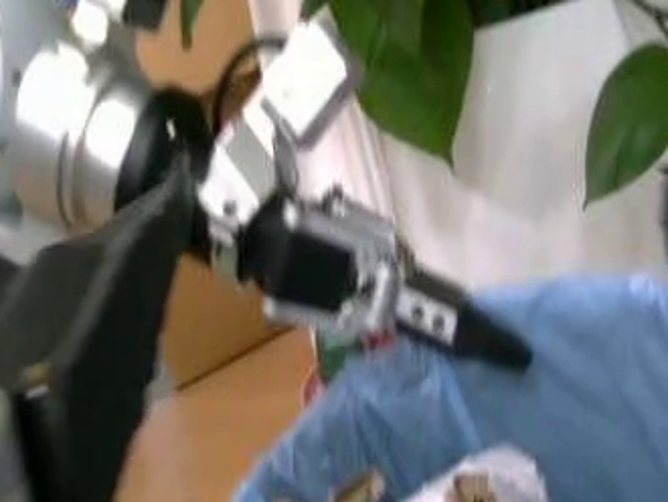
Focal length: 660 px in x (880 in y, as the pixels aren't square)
Which of the point at (424, 442) and the point at (664, 88) is at the front, depth-wise? The point at (424, 442)
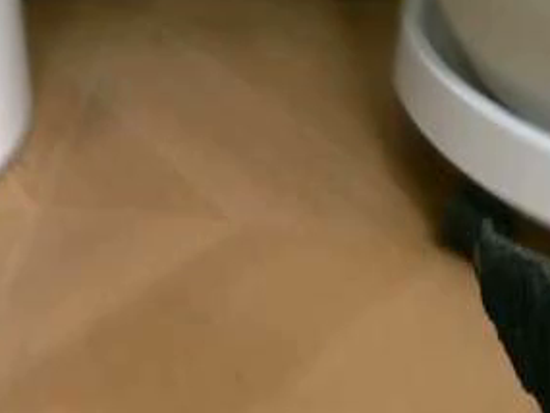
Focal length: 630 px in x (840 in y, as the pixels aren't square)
Which of the point at (112, 161) and the point at (8, 91) is at the front, depth-wise? The point at (8, 91)
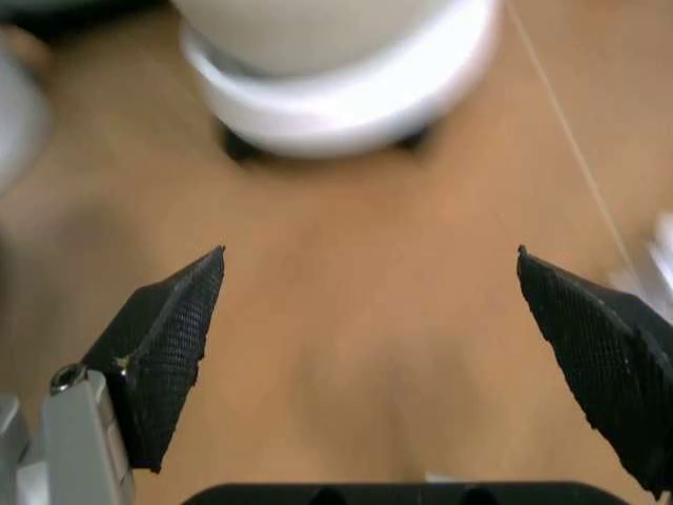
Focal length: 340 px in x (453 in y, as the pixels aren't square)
Which of the point at (237, 324) and the point at (114, 76) is at the front, depth-wise? The point at (237, 324)
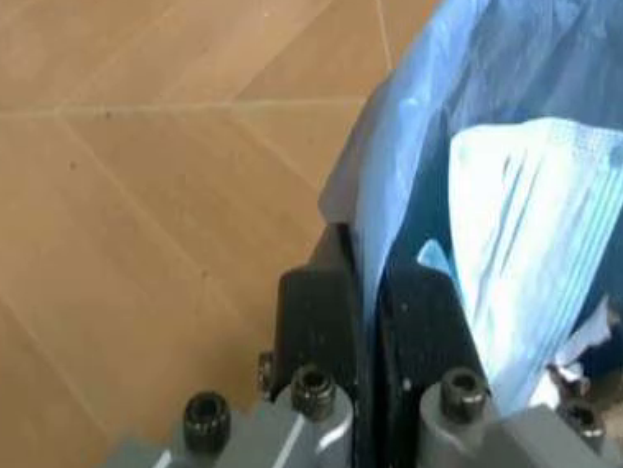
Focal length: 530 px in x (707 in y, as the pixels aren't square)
Which of the point at (196, 286) and the point at (94, 36) is at the front, depth-wise? The point at (196, 286)
